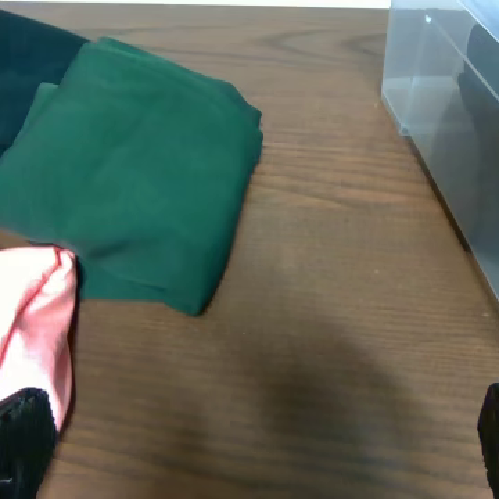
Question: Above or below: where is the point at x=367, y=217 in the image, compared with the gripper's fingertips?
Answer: Above

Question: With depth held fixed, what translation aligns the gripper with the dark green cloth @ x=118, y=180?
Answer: Left 0.072 m, then up 0.001 m

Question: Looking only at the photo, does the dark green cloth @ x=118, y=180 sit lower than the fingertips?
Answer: No

